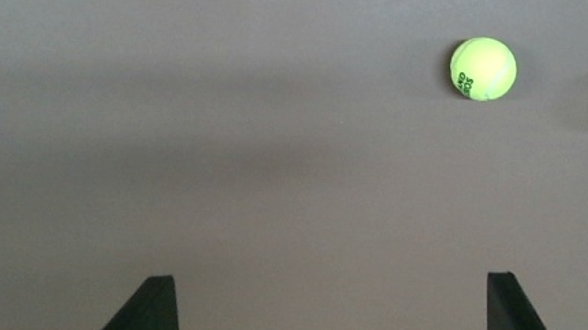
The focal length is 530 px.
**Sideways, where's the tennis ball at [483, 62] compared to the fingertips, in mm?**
135 mm to the right, more or less.

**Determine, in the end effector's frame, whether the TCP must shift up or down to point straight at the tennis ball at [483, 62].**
It's up.

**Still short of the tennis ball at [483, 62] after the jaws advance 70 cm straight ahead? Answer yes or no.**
no

